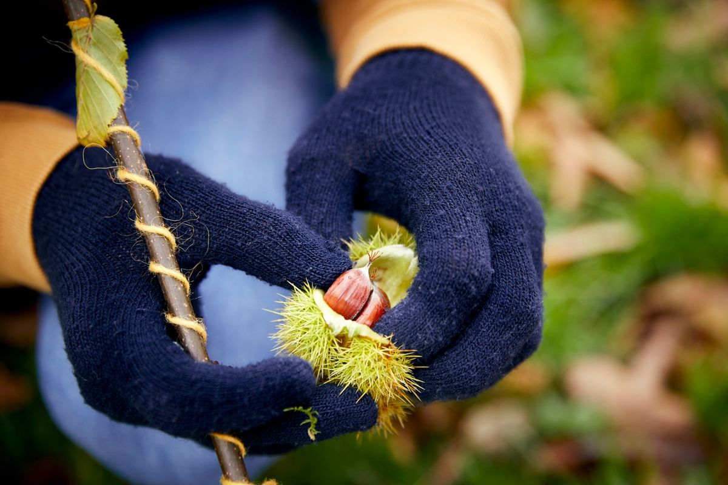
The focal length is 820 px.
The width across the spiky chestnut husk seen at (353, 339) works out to 5.9 cm.
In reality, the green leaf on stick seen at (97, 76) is 2.0 cm wide.
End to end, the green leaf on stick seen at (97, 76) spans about 5.2 cm.
